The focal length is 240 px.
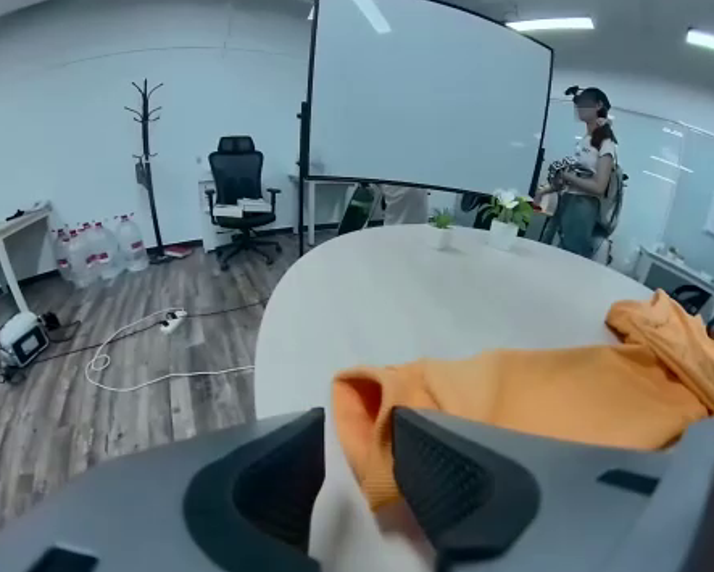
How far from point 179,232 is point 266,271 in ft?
3.800

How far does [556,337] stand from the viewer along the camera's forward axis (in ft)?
0.800

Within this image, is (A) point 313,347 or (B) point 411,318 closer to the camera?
(A) point 313,347

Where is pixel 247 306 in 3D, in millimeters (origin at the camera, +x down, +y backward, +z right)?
(137, -1502, -719)

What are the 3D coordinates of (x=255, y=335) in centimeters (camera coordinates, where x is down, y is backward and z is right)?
(27.9, -127.5, -56.6)

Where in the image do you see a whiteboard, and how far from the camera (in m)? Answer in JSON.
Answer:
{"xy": [426, 92], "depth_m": 0.878}

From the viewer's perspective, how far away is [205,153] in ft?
6.522

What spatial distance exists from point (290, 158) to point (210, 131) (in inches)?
35.49

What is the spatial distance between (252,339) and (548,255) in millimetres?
1355

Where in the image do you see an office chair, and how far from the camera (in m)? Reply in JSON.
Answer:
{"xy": [237, 189], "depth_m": 2.083}

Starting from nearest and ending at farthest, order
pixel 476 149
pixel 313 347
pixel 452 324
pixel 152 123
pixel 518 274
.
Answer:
pixel 313 347 → pixel 452 324 → pixel 518 274 → pixel 476 149 → pixel 152 123

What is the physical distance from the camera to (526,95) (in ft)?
2.901

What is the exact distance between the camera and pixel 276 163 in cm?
243.8

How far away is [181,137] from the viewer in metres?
1.800

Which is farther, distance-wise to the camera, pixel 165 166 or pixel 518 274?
pixel 165 166

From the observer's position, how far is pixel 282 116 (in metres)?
2.267

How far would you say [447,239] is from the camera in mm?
497

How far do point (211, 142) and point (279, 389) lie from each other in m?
2.729

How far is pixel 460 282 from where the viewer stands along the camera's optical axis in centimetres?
36.2
